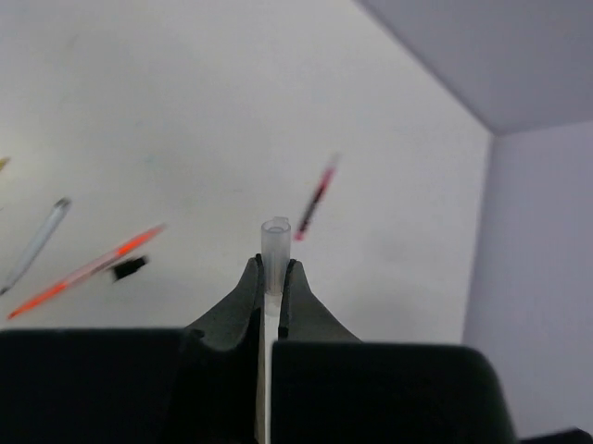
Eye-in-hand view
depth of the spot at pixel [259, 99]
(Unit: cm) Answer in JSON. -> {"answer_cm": 43.8}
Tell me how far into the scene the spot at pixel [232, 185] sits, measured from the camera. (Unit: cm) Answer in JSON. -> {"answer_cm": 41.8}
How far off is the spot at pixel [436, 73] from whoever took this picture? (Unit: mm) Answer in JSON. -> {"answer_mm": 682}
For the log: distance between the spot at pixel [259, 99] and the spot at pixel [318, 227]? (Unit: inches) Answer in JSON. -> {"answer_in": 7.2}
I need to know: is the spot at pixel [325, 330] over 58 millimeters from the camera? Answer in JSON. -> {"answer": true}
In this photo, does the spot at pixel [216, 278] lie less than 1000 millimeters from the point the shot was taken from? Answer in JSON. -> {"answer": true}
